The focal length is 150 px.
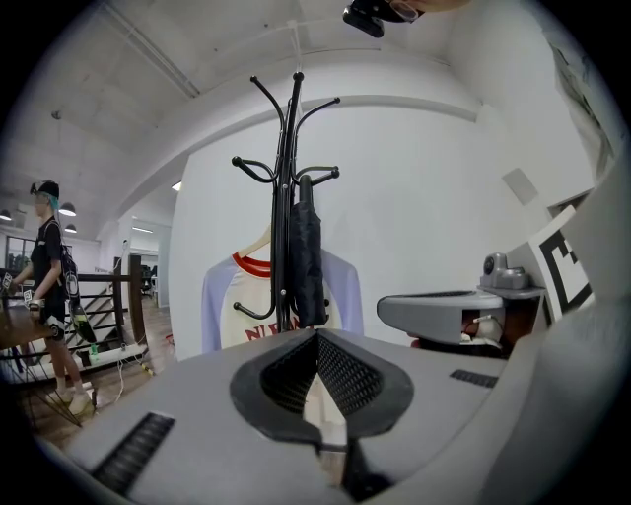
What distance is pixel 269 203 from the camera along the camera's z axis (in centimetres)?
71.0

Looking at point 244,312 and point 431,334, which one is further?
point 244,312

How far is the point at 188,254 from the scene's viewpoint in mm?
796

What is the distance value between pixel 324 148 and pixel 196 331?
1.313 metres

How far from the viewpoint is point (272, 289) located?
0.330m

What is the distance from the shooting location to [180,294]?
0.776 meters

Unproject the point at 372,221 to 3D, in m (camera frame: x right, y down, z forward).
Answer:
(0.237, -0.130, 0.604)

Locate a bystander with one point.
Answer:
[44, 257]

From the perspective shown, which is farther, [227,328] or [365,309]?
[365,309]

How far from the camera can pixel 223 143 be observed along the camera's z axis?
2.922ft

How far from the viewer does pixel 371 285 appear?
1.866ft

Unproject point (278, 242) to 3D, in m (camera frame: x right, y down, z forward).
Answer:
(-0.085, -0.022, 0.327)

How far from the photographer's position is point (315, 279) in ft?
0.940

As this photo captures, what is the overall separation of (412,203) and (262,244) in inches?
25.14

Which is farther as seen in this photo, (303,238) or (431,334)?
(303,238)

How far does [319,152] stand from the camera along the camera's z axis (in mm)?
699

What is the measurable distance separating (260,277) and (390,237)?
1.700ft

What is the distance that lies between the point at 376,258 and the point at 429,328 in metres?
0.526
